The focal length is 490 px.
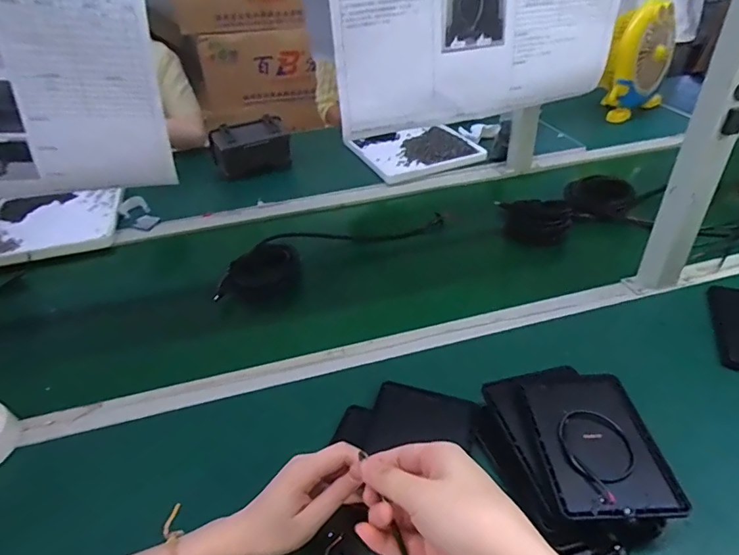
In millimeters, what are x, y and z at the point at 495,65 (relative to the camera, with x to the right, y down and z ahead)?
(130, -220, 510)

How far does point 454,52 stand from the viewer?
0.493m

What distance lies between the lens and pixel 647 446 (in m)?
0.495

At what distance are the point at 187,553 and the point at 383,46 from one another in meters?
0.478

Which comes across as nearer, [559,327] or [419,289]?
[559,327]

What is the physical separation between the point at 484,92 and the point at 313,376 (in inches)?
16.05

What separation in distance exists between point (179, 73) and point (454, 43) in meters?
1.155

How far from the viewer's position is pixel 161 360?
74.0cm

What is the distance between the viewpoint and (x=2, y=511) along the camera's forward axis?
553mm

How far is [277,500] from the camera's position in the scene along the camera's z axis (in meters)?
0.409

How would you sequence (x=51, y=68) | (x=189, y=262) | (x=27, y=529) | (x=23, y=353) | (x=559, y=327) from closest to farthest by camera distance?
(x=51, y=68) → (x=27, y=529) → (x=559, y=327) → (x=23, y=353) → (x=189, y=262)

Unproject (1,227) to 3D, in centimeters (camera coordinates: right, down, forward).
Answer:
(-75.7, -10.3, 101.3)

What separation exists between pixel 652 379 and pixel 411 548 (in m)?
0.510

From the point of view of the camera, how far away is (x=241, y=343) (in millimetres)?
752

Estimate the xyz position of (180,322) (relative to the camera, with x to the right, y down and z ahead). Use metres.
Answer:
(-0.305, 0.073, 0.795)

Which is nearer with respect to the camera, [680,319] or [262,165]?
[680,319]

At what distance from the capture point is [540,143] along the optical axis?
4.111ft

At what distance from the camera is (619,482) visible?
46.6 cm

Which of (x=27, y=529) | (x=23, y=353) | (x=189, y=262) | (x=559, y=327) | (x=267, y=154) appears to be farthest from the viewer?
(x=267, y=154)

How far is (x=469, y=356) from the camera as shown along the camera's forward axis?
2.170 ft

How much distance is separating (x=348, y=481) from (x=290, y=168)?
0.925 m

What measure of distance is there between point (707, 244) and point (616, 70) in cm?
64.5

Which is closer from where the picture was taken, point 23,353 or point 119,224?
point 23,353
